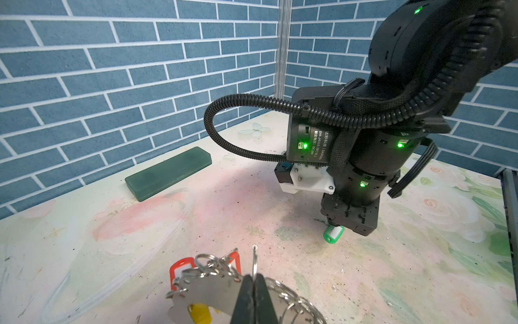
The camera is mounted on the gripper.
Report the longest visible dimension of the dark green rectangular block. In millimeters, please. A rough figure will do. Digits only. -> 194
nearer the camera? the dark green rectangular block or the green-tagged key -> green-tagged key
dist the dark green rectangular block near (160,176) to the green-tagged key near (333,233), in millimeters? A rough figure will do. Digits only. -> 381
